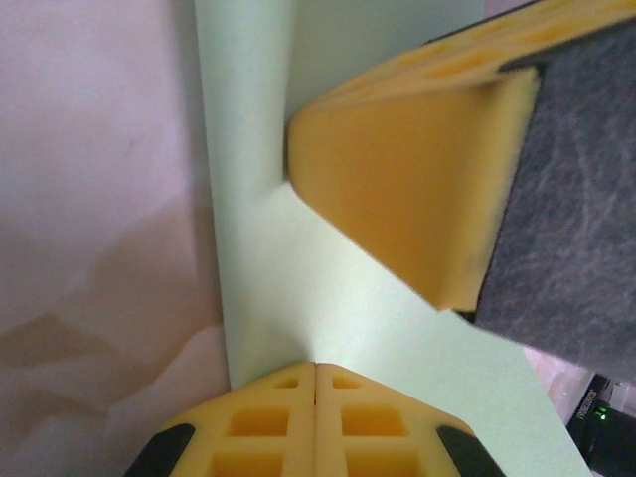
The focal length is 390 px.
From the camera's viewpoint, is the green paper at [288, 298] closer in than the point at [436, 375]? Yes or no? Yes
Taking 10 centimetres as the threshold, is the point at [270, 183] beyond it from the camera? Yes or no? No
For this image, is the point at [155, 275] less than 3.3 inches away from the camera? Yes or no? Yes
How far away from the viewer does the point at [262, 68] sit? Maybe 6.4 centimetres.
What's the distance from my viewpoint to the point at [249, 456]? That's 5.9 centimetres.
